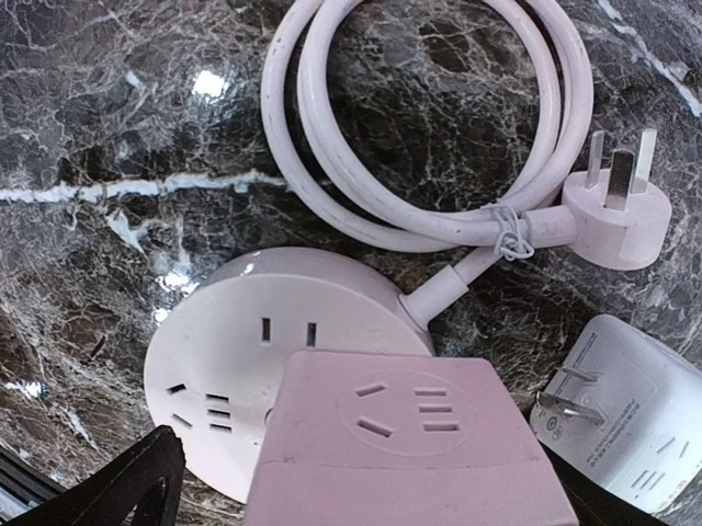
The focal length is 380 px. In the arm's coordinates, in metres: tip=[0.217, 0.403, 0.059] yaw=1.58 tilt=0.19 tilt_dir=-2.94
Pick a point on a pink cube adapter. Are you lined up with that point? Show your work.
Pink cube adapter: pixel (406, 438)
Going straight down, the gripper lands at: (347, 372)
Error right in the picture ≈ 0.013 m
Error up in the picture ≈ 0.023 m (as if seen from straight overhead; perspective puts the point's pixel below the landing spot)
Picture right, in the arm's axes = (cos(yaw), sin(yaw)) = (cos(1.58), sin(1.58)) = (-0.009, 1.000)
Picture up, in the arm's axes = (-sin(yaw), cos(yaw)) = (-1.000, -0.009)
Move = error right × picture right + error up × picture up = 0.013 × (-0.009, 1.000) + 0.023 × (-1.000, -0.009) = (-0.023, 0.013) m
Target = tip + move = (0.217, 0.403) + (-0.023, 0.013) = (0.194, 0.416) m
Distance to move = √((-0.023)² + 0.013²) = 0.026 m
Lined up (within 0.02 m)? 0.026 ≥ 0.02, so no
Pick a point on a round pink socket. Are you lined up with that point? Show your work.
Round pink socket: pixel (219, 351)
Going straight down, the gripper lands at: (347, 372)
Error right in the picture ≈ -0.036 m
Error up in the picture ≈ 0.024 m
Picture right, in the arm's axes = (cos(yaw), sin(yaw)) = (cos(1.58), sin(1.58)) = (-0.009, 1.000)
Picture up, in the arm's axes = (-sin(yaw), cos(yaw)) = (-1.000, -0.009)
Move = error right × picture right + error up × picture up = -0.036 × (-0.009, 1.000) + 0.024 × (-1.000, -0.009) = (-0.024, -0.036) m
Target = tip + move = (0.217, 0.403) + (-0.024, -0.036) = (0.193, 0.367) m
Distance to move = √((-0.024)² + (-0.036)²) = 0.043 m
Lined up (within 0.02 m)? 0.043 ≥ 0.02, so no
